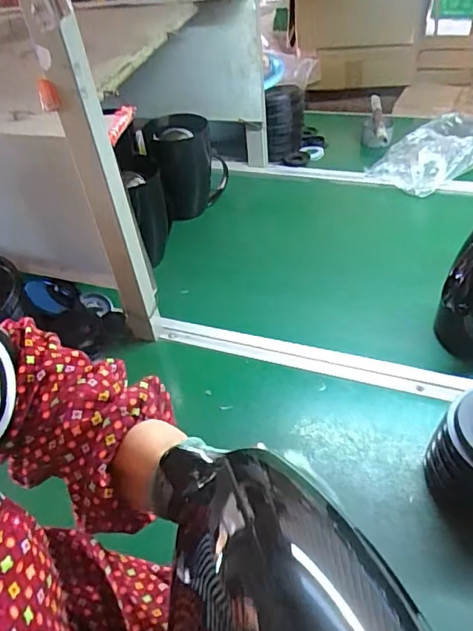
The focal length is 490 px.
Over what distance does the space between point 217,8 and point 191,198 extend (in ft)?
1.19

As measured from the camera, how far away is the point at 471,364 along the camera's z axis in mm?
712

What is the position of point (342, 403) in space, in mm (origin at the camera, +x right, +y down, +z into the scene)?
(146, 120, 670)

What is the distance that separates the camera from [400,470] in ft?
1.94

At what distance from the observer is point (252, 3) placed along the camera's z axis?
0.90 metres

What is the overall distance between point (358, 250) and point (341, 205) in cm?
14.2

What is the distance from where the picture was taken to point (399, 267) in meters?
0.86

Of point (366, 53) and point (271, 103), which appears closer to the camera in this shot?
point (271, 103)

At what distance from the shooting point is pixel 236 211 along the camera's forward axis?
41.74 inches

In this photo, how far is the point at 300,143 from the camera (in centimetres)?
115.3

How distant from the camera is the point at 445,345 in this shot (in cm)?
73.7

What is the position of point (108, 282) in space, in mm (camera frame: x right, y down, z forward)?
(-206, -53, 779)

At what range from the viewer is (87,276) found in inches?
31.01

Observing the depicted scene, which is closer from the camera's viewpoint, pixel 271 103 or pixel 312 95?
pixel 271 103

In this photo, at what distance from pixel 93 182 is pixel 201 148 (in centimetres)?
39.9

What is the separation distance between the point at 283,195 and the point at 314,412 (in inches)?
21.99

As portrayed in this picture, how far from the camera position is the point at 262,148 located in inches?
45.17

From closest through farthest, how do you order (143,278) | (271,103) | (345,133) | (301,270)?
(143,278) < (301,270) < (271,103) < (345,133)

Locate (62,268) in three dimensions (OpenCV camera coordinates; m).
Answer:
(-0.291, -0.078, 0.804)

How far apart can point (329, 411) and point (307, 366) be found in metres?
0.09

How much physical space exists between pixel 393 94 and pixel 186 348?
1.44 metres

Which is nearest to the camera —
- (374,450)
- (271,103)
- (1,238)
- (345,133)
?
(374,450)

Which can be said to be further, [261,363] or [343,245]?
[343,245]
